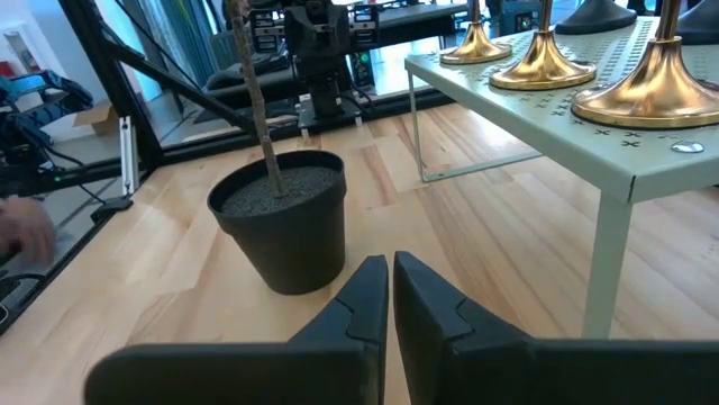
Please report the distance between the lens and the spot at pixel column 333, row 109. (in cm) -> About 72.4 centimeters.
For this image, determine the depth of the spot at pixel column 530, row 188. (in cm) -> About 41.3 centimeters.
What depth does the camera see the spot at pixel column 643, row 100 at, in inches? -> About 6.4 inches.
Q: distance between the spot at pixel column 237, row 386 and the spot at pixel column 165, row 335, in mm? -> About 340 millimeters.
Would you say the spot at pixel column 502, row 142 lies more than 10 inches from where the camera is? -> Yes.
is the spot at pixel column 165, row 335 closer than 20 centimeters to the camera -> No.
